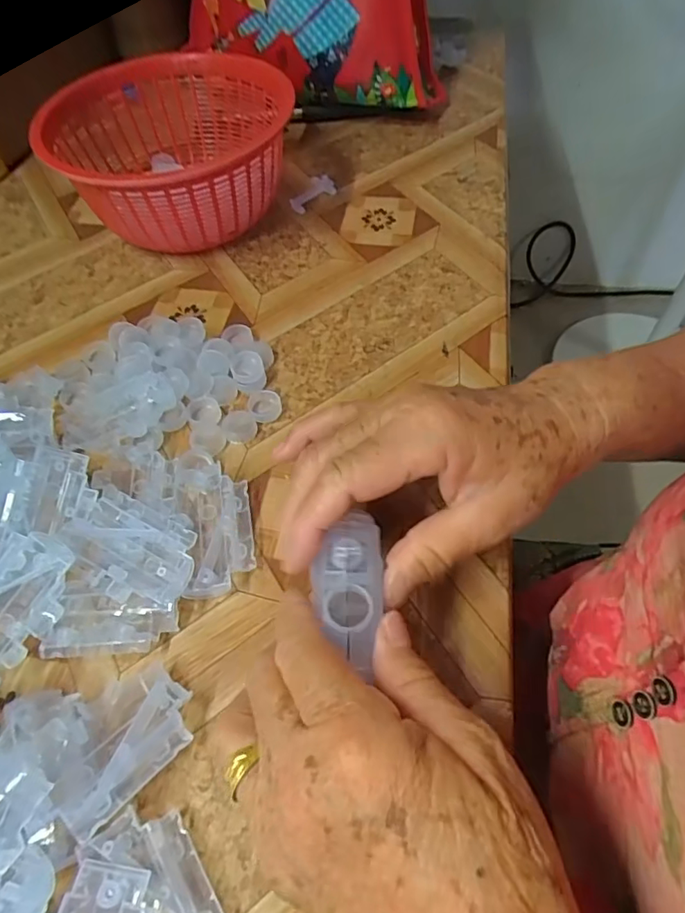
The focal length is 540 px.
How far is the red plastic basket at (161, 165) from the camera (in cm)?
43.8
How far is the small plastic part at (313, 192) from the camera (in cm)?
45.9
